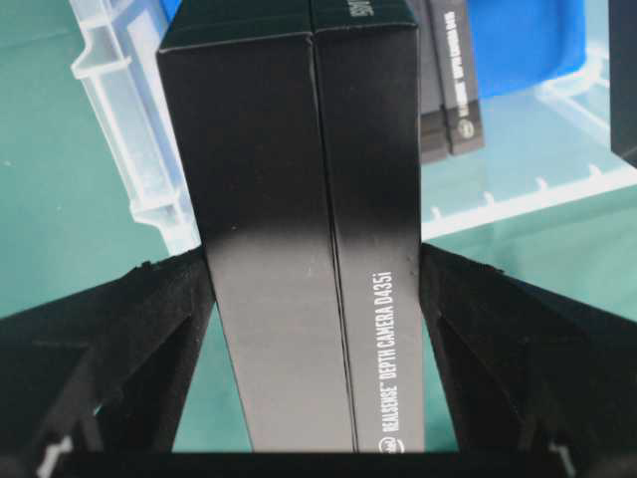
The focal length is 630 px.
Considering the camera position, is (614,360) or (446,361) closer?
(614,360)

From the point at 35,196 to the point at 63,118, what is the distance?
0.216 feet

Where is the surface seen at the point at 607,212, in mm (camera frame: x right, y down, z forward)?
(259, -19, 546)

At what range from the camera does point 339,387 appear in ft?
0.579

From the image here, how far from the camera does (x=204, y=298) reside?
155mm

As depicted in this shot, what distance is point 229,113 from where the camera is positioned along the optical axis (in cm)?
13.1

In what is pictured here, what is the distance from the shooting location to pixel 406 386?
0.577 ft

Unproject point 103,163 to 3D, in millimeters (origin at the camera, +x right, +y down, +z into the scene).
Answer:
(-150, -52, 465)

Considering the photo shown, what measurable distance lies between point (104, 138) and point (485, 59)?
0.280 meters

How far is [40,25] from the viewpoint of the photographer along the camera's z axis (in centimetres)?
41.8

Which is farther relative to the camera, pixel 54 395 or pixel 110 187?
pixel 110 187

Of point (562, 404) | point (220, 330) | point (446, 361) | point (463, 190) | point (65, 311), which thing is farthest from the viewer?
point (220, 330)

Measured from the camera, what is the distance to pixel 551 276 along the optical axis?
0.569m

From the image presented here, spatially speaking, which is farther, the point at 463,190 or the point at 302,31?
the point at 463,190

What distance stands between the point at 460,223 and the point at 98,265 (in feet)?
0.965

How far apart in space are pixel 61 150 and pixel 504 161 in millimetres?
306

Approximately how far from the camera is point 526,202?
0.347 metres

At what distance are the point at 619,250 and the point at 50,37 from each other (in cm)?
49.6

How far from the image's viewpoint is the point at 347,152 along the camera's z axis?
0.138 meters

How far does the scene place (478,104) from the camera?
369mm

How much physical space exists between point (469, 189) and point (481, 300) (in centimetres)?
26.1

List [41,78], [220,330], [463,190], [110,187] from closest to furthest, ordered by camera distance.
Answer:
[463,190] < [41,78] < [110,187] < [220,330]

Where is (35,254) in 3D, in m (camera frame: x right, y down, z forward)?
(-0.212, 0.015, 0.491)
